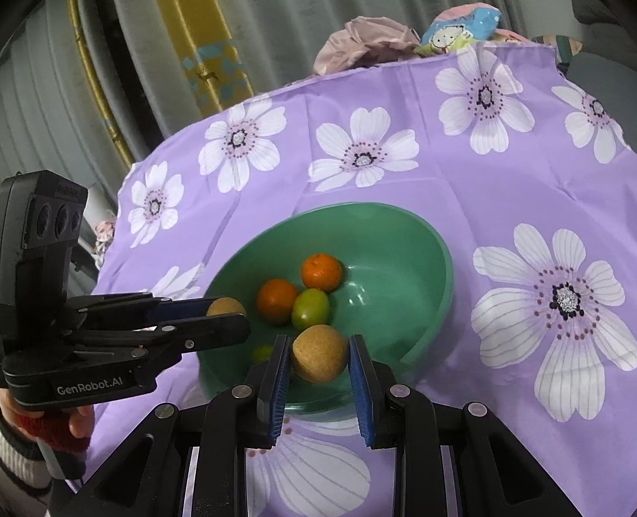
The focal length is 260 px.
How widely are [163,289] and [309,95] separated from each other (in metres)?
0.502

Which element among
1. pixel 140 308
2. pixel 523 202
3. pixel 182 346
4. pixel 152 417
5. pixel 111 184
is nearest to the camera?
pixel 152 417

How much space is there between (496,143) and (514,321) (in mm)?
422

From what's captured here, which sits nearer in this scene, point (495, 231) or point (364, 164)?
point (495, 231)

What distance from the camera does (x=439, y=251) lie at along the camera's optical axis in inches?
6.65

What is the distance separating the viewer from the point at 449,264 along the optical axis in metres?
0.150

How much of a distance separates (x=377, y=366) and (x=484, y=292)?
0.608 ft

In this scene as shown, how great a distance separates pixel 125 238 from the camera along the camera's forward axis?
660 millimetres

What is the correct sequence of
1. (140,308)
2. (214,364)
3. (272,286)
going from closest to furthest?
(140,308), (214,364), (272,286)

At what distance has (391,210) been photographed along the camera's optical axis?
8.84 inches

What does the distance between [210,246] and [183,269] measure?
0.064 meters

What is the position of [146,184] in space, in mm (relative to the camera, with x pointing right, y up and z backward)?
(-506, 227, -628)

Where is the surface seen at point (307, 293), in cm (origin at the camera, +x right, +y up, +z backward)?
(-1.1, -3.2, -24.3)

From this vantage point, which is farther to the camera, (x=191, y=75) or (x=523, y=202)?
(x=191, y=75)

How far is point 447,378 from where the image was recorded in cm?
16.7

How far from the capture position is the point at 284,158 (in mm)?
551

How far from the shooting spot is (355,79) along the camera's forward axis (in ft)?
1.473

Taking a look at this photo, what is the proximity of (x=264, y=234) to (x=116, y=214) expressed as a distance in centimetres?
130.9

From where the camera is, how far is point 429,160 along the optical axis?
1.501 ft

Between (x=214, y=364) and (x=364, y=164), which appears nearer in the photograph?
(x=214, y=364)

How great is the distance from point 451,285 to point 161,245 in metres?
0.611

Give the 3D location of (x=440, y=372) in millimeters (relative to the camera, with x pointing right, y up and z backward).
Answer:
(96, -87, -173)

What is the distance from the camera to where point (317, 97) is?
0.510m
